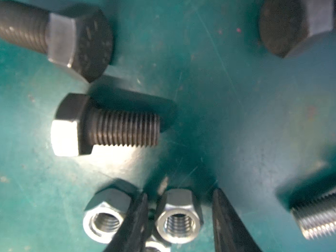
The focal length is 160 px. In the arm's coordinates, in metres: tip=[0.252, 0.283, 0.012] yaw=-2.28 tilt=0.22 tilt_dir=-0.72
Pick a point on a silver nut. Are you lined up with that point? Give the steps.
Silver nut: at (179, 222)
Spot straight below the gripper: (182, 209)
Offset right in the picture: about -0.002 m
Offset up in the picture: about -0.004 m
Picture right, in the arm's axes = (cos(yaw), sin(yaw)) = (cos(-2.28), sin(-2.28)) = (-0.651, -0.759)
Picture up, in the arm's axes = (-sin(yaw), cos(yaw)) = (0.759, -0.651)
Move = offset right * picture right + offset up * picture up = -0.002 * (-0.651, -0.759) + (-0.004) * (0.759, -0.651) = (-0.002, 0.004) m
New position = tip + move = (0.252, 0.283) + (-0.002, 0.004) = (0.250, 0.287) m
Distance to move = sqrt((-0.002)^2 + 0.004^2) = 0.004 m
Lined up (within 0.02 m)? 0.004 < 0.02, so yes
